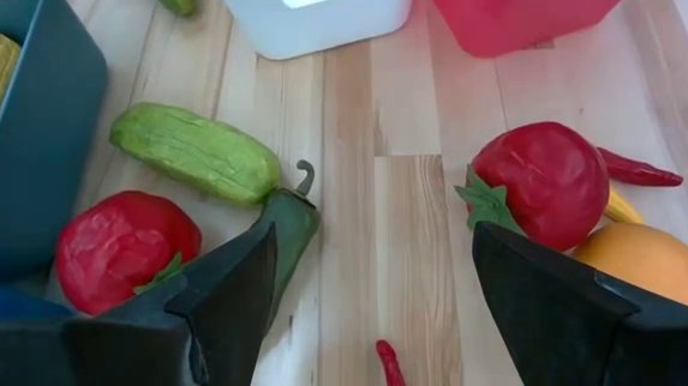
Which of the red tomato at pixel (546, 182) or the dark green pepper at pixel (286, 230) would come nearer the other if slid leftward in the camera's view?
the red tomato
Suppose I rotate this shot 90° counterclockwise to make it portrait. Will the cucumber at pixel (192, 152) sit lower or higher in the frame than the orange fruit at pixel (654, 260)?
lower
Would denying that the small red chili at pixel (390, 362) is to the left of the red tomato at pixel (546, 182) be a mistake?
yes
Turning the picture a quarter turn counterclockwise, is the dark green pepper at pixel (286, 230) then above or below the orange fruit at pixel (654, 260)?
below
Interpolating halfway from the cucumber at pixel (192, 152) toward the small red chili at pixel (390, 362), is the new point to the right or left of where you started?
right
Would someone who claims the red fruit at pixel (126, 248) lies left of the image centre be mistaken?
no
